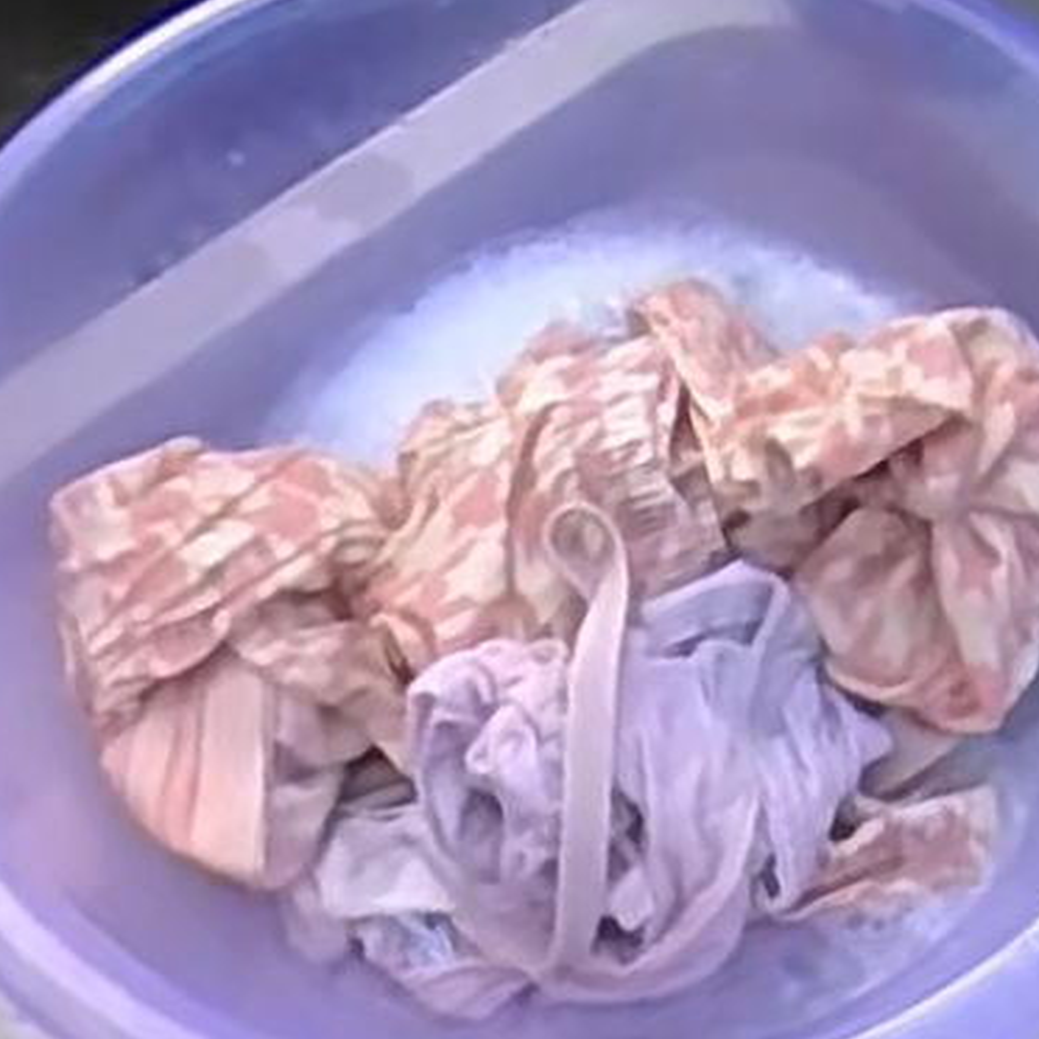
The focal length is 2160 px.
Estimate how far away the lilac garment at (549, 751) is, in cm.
50.3
